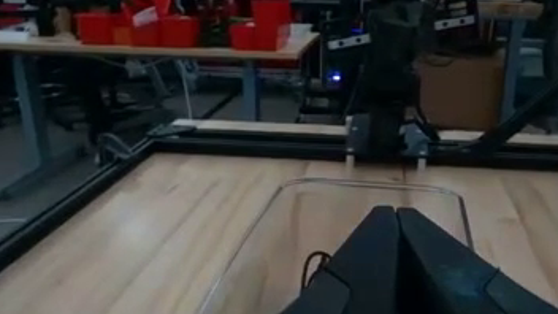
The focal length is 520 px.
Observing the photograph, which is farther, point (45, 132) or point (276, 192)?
point (45, 132)

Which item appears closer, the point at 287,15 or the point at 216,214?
the point at 216,214

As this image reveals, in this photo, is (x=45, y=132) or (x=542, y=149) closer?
(x=542, y=149)

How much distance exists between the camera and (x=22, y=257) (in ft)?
1.82

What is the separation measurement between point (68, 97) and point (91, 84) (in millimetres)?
332

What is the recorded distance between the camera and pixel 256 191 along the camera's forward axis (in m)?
0.69

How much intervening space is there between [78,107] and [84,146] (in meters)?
0.31

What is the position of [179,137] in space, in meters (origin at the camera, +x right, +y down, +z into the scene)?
(-0.156, -0.032, 0.864)

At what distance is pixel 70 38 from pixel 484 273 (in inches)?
107.19

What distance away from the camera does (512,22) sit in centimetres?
219.5

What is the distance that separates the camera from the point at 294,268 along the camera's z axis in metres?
0.51

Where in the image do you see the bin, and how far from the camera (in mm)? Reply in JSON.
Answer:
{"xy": [241, 260], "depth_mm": 531}

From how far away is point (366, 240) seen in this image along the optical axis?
0.09 meters

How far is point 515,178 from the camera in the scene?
705 mm

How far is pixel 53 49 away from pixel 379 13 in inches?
84.18

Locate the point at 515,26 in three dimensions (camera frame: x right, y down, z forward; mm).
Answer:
(1076, -596, 2193)

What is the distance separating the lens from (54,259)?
0.55 meters

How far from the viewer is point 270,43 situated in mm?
2252
